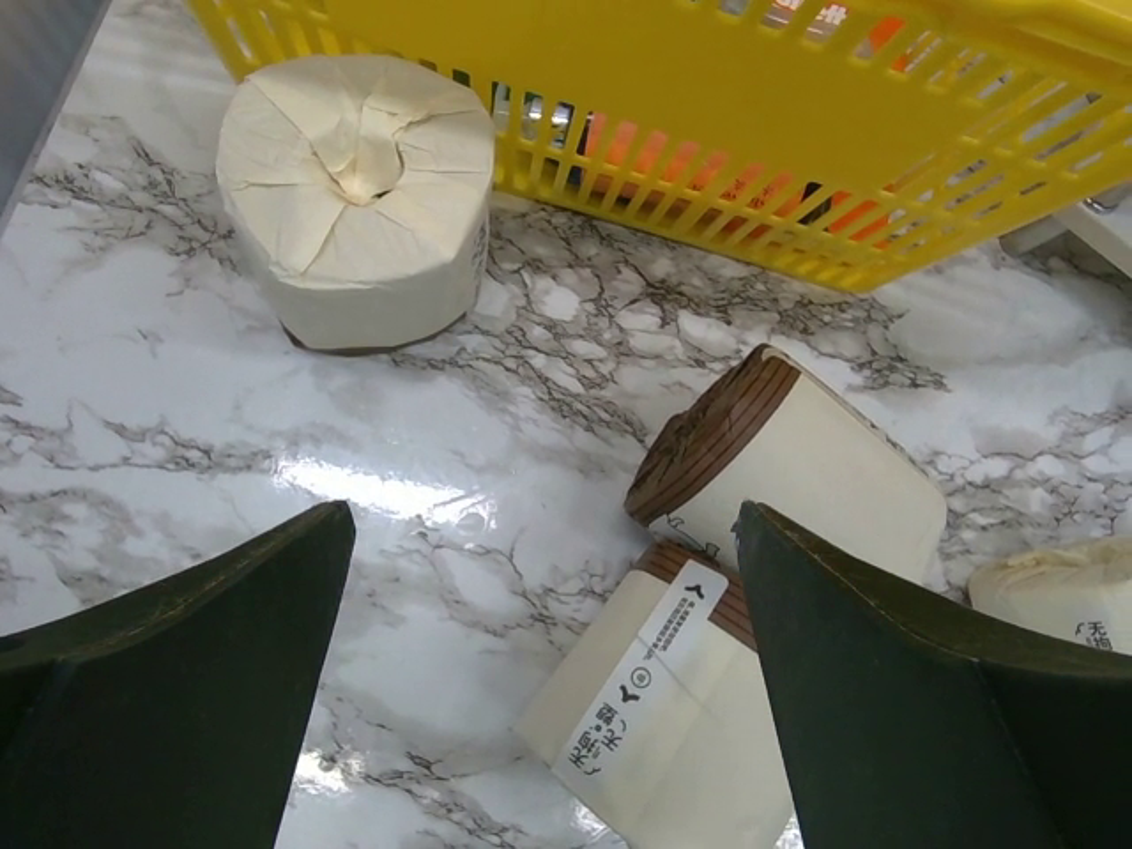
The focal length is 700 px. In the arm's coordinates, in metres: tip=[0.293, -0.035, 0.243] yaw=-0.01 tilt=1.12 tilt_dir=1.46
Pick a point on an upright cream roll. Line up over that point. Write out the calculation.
Upright cream roll: at (356, 197)
Where the gripper would land: (475, 569)
Gap right in the image: about -0.060 m
Gap up in the image: about 0.146 m
Image right, in the arm's axes = (cos(yaw), sin(yaw)) = (cos(-0.01), sin(-0.01)) = (1.000, -0.010)
Image up, in the arm's axes = (-sin(yaw), cos(yaw)) = (0.010, 1.000)
Move = gap right * image right + gap up * image up = -0.060 * (1.000, -0.010) + 0.146 * (0.010, 1.000) = (-0.059, 0.147) m
Goal = tip + move = (0.293, -0.035) + (-0.059, 0.147) = (0.234, 0.112) m
Distance to move = sqrt((-0.059)^2 + 0.147^2) = 0.158 m
Lined up already (within 0.02 m)? 0.158 >= 0.02, so no
